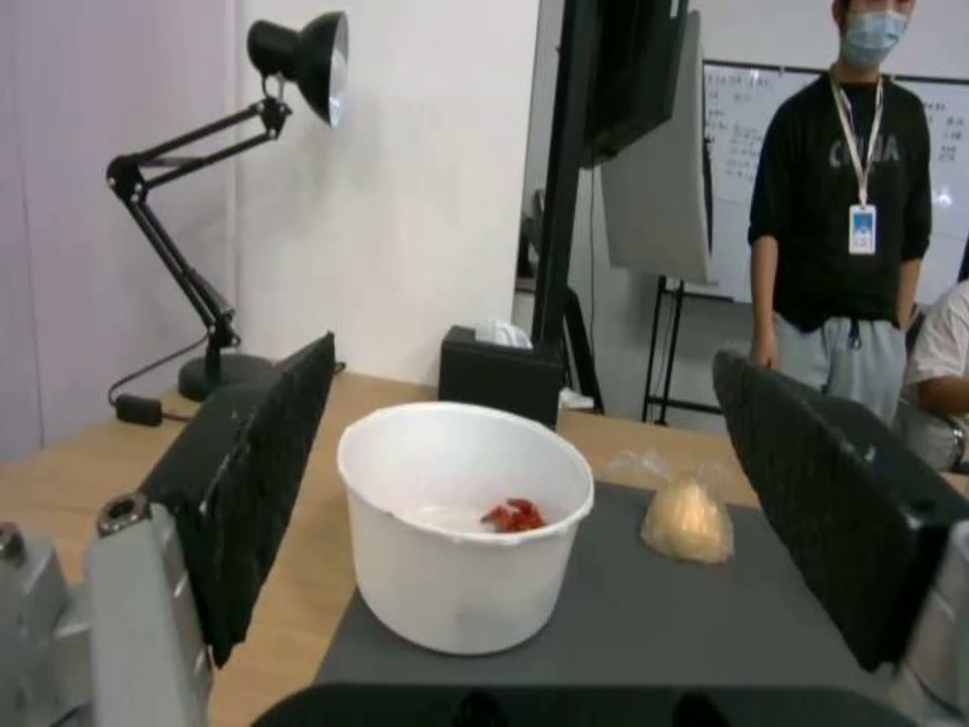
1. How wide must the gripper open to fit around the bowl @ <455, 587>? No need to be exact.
about 19 cm
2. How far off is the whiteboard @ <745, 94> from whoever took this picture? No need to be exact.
about 255 cm
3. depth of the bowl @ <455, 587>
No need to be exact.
about 37 cm
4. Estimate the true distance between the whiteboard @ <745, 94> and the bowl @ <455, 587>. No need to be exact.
about 284 cm
